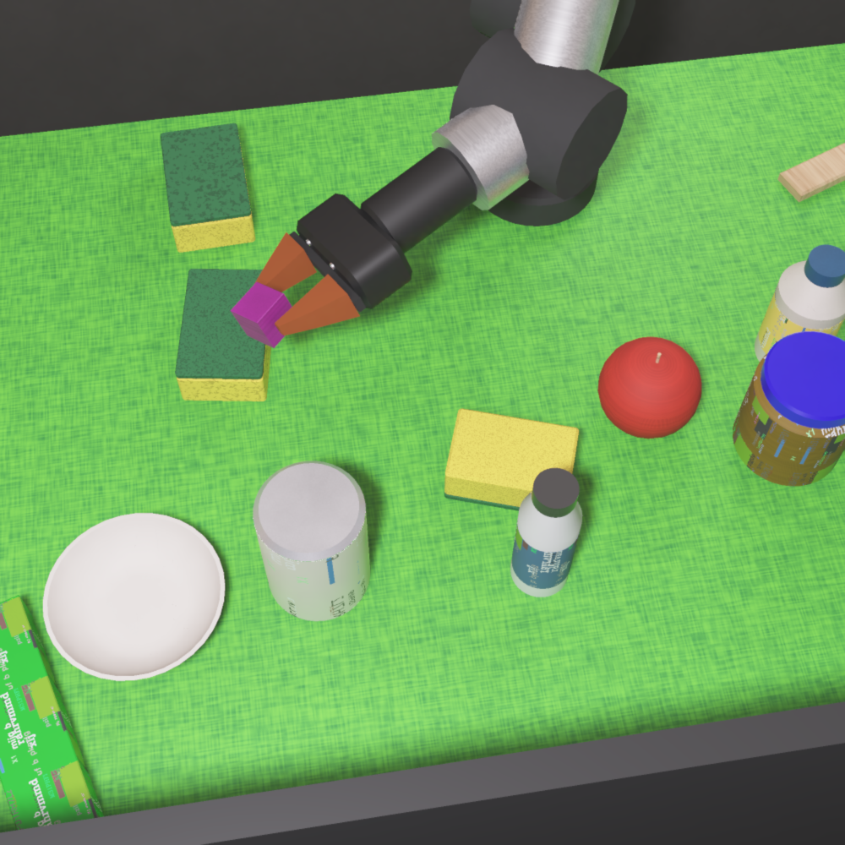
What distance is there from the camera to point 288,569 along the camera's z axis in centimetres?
84.2

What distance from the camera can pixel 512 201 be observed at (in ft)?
3.531

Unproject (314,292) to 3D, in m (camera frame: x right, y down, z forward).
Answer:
(-0.072, -0.086, 0.853)

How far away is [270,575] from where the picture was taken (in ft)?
2.876

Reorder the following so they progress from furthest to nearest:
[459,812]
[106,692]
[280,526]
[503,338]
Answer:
[503,338] → [106,692] → [280,526] → [459,812]

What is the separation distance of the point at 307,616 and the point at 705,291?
43.3 centimetres

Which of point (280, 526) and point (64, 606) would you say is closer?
point (280, 526)

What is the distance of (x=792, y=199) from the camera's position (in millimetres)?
1119

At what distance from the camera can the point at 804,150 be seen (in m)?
1.148

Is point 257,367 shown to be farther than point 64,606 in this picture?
Yes

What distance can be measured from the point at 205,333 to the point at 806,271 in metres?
0.456

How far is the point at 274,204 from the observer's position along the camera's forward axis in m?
1.114

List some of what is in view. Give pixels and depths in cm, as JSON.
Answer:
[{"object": "block", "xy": [261, 313], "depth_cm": 85.2}, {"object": "sponge", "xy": [504, 457], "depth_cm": 94.2}]

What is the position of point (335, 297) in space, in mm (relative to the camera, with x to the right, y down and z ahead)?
(-57, -82, 842)

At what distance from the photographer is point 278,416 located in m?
1.004

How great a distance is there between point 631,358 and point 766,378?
0.100 metres

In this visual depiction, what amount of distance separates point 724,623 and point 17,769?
19.38 inches

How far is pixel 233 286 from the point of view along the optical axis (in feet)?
3.348
